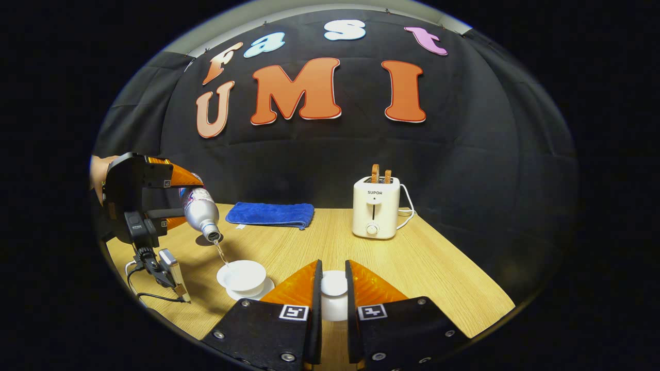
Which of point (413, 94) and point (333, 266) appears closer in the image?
point (333, 266)

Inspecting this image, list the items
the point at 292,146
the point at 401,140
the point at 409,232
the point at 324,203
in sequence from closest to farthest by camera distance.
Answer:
1. the point at 409,232
2. the point at 401,140
3. the point at 292,146
4. the point at 324,203

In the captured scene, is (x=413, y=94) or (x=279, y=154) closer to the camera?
(x=413, y=94)

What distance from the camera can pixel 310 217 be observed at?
22.62 inches

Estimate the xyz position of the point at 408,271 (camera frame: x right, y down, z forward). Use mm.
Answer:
(153, 182, 261)

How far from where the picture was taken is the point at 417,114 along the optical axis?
0.47m

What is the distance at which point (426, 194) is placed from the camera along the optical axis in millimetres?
586

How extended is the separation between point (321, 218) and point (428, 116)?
1.935 feet

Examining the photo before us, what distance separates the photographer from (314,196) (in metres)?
0.68

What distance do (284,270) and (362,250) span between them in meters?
0.19

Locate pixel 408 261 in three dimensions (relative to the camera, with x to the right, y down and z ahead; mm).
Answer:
(166, 174, 295)

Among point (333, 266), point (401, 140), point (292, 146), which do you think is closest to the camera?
point (333, 266)

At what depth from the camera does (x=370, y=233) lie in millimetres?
404

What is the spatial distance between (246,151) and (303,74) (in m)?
0.44

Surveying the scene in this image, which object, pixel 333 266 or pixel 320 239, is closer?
pixel 333 266

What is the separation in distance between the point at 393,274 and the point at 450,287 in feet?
0.41

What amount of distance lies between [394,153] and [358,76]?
359 millimetres

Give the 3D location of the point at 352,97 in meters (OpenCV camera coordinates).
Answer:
(0.079, -0.377, 0.499)

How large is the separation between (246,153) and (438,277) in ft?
2.61

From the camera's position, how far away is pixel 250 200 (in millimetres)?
726

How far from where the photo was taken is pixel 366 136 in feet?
1.81

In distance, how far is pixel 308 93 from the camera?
513mm

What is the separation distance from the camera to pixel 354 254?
1.166ft
